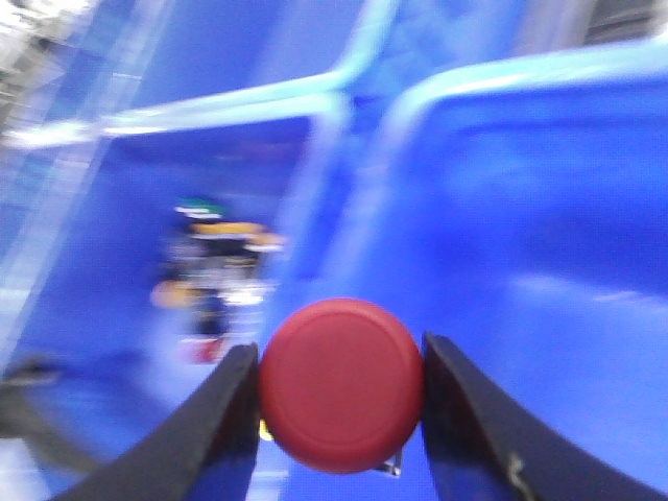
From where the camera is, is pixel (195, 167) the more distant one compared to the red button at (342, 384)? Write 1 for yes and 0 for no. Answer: 1
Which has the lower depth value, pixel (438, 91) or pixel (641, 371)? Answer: pixel (438, 91)
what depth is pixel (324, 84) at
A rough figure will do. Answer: 29 centimetres
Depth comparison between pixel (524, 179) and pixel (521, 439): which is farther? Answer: pixel (524, 179)
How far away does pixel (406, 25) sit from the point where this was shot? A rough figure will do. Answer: 32 centimetres
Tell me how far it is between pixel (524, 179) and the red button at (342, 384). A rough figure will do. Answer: 22 centimetres
